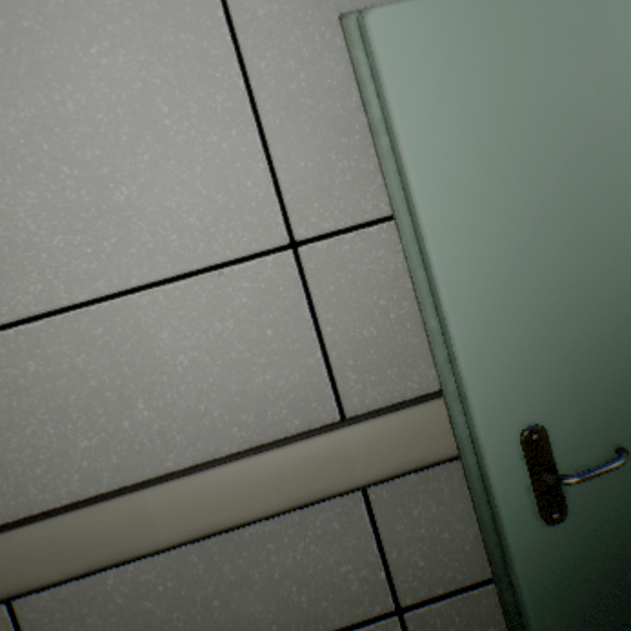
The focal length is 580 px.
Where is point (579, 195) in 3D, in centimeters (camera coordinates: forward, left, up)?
(123, -59, 27)

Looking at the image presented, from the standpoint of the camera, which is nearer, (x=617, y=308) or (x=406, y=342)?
(x=617, y=308)

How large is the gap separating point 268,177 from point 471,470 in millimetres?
848

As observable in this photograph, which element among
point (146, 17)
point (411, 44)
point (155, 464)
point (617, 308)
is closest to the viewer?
point (411, 44)

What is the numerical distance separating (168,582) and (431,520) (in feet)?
2.26

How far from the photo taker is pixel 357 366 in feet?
5.00

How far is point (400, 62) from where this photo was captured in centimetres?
115

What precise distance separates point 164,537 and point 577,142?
1.35m

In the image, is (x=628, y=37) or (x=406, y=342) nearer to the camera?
(x=628, y=37)

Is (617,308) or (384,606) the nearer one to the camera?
(617,308)

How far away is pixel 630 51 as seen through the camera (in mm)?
1193

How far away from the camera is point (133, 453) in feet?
5.13

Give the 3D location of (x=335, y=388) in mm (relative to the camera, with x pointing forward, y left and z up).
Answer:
(1534, -58, -176)

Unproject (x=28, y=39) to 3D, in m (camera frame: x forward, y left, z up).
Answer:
(1.38, 0.68, 0.67)

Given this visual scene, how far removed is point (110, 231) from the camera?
1.46 metres

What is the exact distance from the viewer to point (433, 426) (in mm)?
1500

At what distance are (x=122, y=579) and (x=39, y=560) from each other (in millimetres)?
203

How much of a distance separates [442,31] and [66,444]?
1.33 metres

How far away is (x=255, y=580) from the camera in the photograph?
1.63 metres

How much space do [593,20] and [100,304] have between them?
1.34 m

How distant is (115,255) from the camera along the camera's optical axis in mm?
1472

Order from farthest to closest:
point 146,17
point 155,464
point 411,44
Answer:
point 155,464 → point 146,17 → point 411,44

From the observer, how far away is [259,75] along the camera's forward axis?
1389 millimetres
